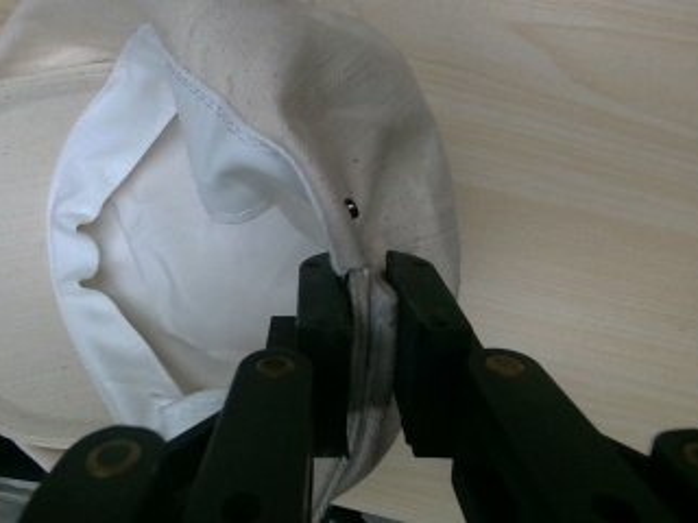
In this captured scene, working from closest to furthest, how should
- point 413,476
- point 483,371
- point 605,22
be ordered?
point 483,371 → point 605,22 → point 413,476

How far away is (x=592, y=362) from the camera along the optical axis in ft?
0.781

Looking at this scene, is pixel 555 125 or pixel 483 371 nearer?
pixel 483 371

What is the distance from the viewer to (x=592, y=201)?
221 millimetres

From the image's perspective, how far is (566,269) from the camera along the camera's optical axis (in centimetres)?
22.9

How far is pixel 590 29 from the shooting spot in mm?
205

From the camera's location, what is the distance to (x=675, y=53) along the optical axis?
8.10 inches

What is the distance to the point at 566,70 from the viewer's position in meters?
0.209

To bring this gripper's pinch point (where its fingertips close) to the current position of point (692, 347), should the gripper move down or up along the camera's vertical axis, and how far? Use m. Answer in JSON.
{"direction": "down", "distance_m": 0.034}

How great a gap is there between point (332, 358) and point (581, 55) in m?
0.195

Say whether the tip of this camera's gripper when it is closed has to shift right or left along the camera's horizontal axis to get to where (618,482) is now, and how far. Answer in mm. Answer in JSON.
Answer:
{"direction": "right", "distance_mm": 27}

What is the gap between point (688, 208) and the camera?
22.0cm

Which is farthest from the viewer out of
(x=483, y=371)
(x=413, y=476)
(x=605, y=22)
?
(x=413, y=476)

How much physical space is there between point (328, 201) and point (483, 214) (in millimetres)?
148

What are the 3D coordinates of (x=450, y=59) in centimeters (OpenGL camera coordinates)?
(4.4, 8.9, -21.0)

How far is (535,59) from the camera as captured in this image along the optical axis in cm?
20.9

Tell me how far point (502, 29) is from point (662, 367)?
0.175 metres

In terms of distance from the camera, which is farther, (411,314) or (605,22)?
(605,22)

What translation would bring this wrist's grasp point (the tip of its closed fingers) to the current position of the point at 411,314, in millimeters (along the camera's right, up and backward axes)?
(9, -3, 29)

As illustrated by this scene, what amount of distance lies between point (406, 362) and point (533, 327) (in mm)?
172

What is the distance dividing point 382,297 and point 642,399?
0.212m

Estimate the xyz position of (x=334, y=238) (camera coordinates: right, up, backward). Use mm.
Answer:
(-3, 5, -94)

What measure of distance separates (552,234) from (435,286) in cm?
15.7

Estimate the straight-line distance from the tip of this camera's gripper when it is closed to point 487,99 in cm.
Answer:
14.1

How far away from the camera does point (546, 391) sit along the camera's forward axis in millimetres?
68

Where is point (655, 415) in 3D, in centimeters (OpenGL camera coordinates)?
(15.1, -7.6, -24.2)

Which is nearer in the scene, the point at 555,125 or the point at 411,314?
the point at 411,314
